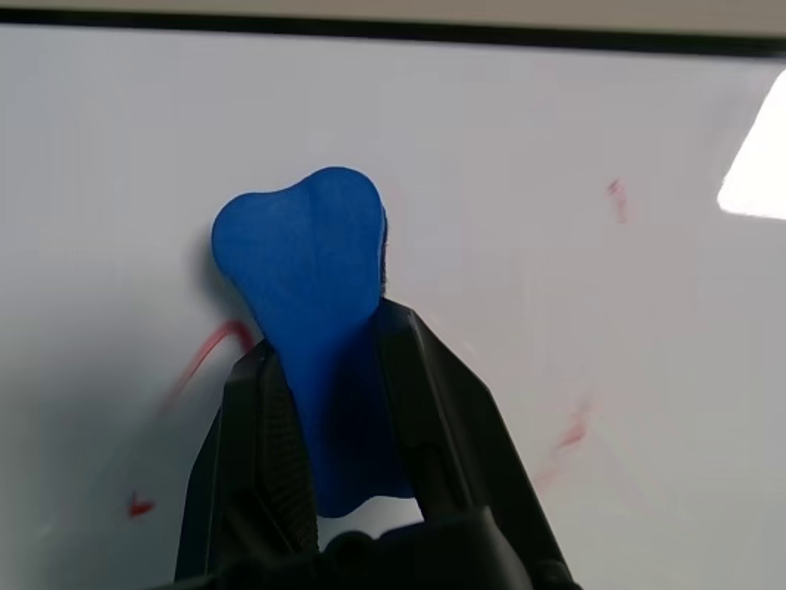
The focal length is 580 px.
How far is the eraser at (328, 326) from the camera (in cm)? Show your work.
True size ≈ 7.3 cm
Endpoints: (284, 188), (384, 495)
Size in pixels = sqrt((384 - 284)^2 + (495 - 188)^2) = 323 px
Depth = focal length * true size / size in pixels = 580 * 7.3 / 323 = 13.1 cm
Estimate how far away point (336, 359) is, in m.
0.124
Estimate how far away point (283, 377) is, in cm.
12.1
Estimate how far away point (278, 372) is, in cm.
12.0
